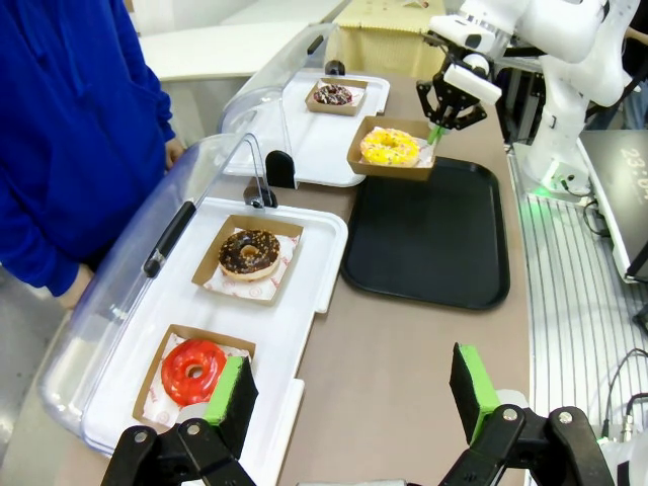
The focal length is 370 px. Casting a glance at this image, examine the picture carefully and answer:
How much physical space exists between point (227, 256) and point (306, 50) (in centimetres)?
46.0

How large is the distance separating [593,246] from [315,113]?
2.455 ft

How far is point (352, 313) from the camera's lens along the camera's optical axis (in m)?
0.507

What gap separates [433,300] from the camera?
50.7 cm

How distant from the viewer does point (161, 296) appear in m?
0.531

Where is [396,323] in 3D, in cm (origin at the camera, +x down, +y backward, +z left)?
(10.4, -49.4, -10.0)

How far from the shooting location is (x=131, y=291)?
0.323 m

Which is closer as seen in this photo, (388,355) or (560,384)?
(388,355)

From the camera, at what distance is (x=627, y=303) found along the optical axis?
60.7 cm

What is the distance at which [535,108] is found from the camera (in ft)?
5.605

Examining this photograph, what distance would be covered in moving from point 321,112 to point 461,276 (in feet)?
1.712

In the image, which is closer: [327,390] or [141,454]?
[141,454]

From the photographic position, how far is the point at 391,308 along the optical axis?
509mm

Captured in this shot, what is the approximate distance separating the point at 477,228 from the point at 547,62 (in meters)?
0.457

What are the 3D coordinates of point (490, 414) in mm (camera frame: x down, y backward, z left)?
(49, -94, -50)

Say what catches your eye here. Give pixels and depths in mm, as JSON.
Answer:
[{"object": "donut", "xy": [390, 147], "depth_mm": 567}]

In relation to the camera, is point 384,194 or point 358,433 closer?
point 358,433

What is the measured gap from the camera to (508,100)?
1899 millimetres
